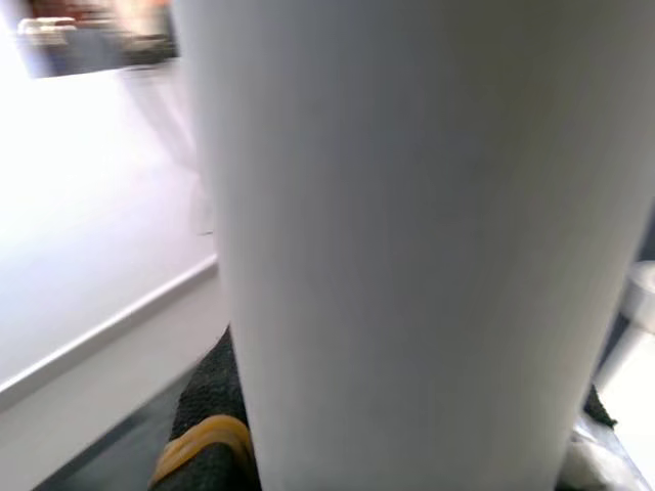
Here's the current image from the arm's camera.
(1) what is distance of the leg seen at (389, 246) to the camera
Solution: About 0.045 m
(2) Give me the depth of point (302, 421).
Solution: About 0.061 m
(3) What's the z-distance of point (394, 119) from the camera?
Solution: About 0.041 m
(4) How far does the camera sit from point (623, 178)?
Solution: About 0.045 m
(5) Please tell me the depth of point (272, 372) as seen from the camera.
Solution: About 0.060 m
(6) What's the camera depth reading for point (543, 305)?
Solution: About 0.049 m
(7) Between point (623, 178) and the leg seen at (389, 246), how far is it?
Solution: About 0.027 m
